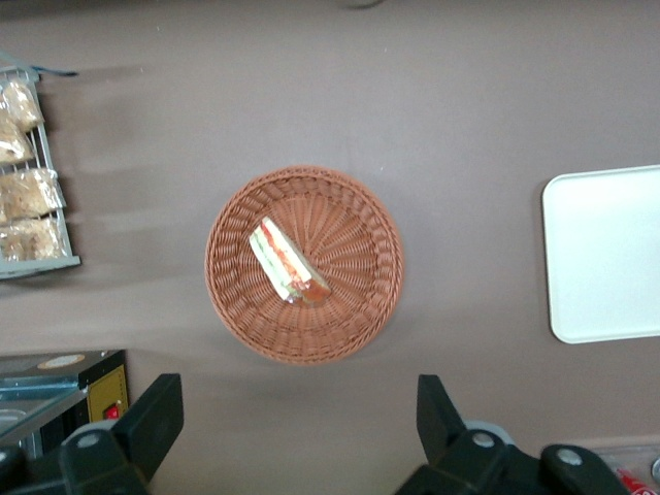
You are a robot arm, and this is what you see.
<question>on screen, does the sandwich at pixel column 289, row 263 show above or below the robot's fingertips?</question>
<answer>In the 2D image, the sandwich at pixel column 289, row 263 is above the robot's fingertips.</answer>
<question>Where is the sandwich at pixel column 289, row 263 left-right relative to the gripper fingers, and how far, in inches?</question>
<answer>Maybe 1.8 inches to the left.</answer>
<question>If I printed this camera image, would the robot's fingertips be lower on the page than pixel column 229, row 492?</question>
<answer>No.</answer>
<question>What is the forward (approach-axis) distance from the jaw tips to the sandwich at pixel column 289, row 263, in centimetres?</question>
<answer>I'd say 37.9 centimetres.</answer>
